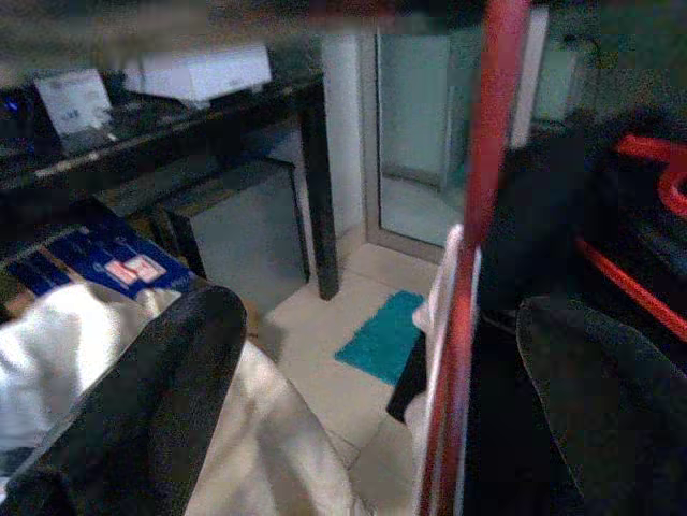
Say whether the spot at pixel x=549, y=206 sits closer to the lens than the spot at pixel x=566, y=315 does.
No.

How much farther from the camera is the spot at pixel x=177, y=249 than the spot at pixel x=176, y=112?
0.260 m.

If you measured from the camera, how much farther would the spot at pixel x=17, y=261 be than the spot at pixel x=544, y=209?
0.515 m.

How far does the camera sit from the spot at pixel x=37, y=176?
0.607 m.

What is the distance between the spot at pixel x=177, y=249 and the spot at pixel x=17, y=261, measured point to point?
0.350 m.

